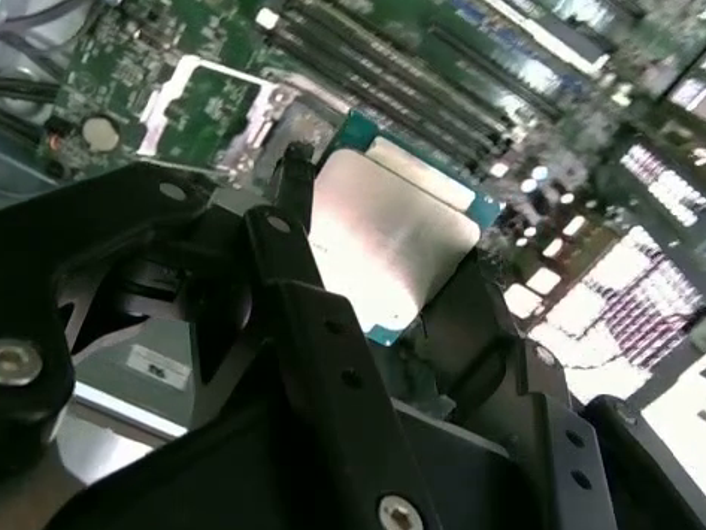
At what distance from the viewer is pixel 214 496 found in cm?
6.4

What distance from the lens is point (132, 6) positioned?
30.4 cm

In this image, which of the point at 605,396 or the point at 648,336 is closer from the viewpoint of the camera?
the point at 605,396

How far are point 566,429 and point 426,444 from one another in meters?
0.025

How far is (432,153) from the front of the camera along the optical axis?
346 mm

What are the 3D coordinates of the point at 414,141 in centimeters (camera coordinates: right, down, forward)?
(3.5, -7.1, 34.2)

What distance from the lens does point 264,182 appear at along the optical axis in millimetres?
352

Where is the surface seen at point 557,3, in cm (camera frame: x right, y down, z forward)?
(10.5, -13.4, 30.6)

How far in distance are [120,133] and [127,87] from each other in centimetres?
2.7

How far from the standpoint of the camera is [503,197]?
1.185ft

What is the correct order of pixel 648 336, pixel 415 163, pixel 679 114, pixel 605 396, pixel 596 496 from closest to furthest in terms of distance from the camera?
1. pixel 596 496
2. pixel 605 396
3. pixel 415 163
4. pixel 679 114
5. pixel 648 336

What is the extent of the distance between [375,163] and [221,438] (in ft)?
0.268

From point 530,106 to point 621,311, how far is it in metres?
0.177

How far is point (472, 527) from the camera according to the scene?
73 millimetres

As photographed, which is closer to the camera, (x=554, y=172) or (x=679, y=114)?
(x=679, y=114)

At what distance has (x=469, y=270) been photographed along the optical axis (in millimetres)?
146

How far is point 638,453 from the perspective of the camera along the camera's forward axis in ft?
0.328

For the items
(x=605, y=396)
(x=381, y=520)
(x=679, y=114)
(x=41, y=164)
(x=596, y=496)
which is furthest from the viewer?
(x=41, y=164)

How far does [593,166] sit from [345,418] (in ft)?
1.062

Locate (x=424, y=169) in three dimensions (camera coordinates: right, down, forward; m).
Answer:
(0.017, -0.023, 0.141)

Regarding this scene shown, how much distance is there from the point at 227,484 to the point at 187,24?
29.6 cm

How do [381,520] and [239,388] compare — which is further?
[239,388]

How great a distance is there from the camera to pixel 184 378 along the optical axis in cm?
28.6
